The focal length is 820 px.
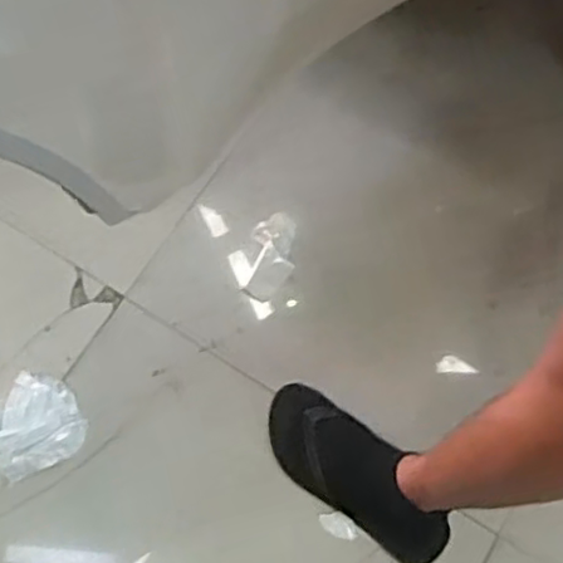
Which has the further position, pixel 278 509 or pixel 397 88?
pixel 397 88

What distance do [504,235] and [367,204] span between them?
0.690 ft

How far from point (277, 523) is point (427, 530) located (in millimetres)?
198

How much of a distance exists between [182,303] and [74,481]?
0.965 feet

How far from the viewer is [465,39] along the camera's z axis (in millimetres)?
1376

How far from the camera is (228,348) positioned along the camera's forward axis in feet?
3.902

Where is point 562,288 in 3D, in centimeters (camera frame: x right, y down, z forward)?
(41.0, 1.0, 123.3)

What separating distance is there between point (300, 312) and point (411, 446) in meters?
0.243

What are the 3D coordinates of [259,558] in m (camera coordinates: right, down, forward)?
(-0.030, 0.367, 1.101)

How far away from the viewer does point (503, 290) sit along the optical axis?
1.236 m

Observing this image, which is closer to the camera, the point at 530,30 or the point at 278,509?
the point at 278,509

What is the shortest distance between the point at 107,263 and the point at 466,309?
0.537m

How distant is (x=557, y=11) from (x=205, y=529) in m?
0.989

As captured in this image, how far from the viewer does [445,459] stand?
864 millimetres

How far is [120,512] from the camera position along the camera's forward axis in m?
1.136

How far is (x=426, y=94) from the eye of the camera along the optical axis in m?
1.346

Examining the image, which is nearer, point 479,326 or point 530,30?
point 479,326

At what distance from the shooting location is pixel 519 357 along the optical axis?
46.88 inches

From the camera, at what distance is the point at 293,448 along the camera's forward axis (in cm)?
108.2

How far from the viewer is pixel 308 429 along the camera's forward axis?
108.6 centimetres

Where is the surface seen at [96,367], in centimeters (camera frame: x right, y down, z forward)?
(-26.7, 12.4, 117.6)
